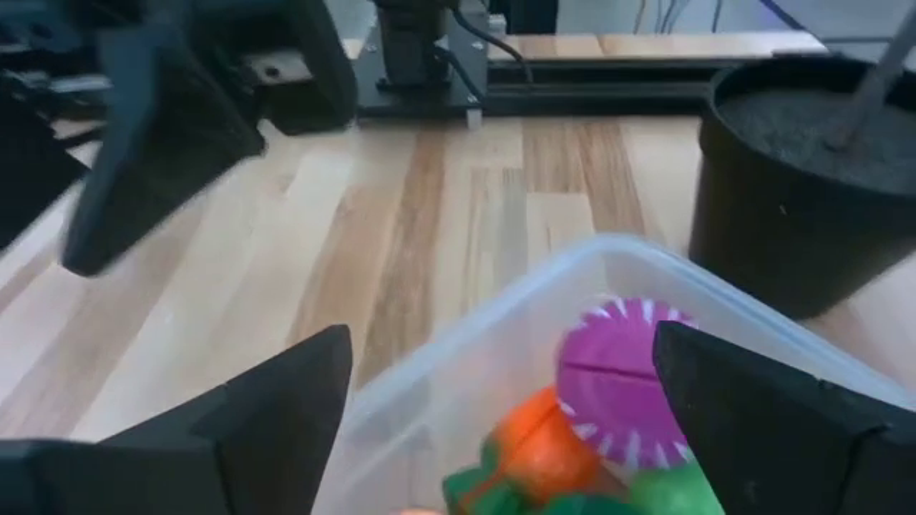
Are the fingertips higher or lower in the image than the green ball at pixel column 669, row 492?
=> higher
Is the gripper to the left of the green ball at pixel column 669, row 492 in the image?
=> yes
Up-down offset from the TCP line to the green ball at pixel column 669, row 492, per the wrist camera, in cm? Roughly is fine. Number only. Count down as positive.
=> 6
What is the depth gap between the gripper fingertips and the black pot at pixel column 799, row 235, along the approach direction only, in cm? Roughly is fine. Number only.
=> 9
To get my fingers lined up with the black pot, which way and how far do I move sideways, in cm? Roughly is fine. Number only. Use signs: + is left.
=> -13
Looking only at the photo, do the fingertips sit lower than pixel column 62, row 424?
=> no
